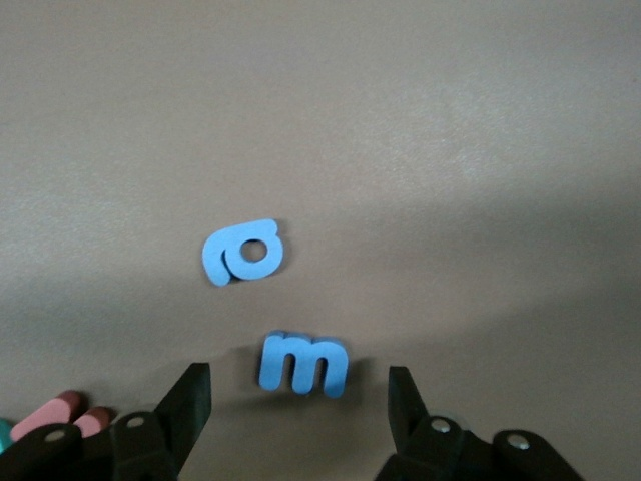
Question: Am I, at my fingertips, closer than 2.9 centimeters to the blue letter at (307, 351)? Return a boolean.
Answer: True

